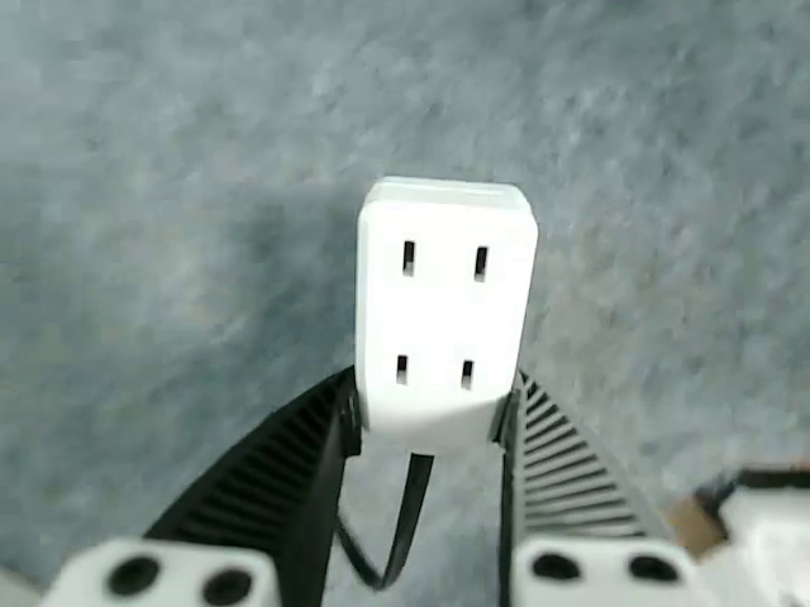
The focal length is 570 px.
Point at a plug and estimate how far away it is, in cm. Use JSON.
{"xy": [446, 247], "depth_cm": 10.4}
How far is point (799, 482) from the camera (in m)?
0.18
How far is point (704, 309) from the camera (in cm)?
16.1
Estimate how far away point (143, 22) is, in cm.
13.3
